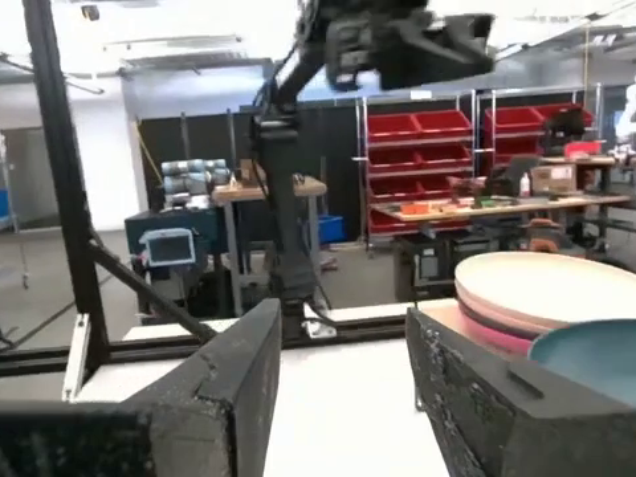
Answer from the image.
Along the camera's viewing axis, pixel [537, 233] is 2.82 meters out.
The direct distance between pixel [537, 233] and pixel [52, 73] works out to 2.85 meters.
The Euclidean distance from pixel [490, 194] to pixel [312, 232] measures 1.39 meters.
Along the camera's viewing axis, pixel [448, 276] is 2.79 meters out.
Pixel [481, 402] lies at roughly 0.07 meters from the camera.
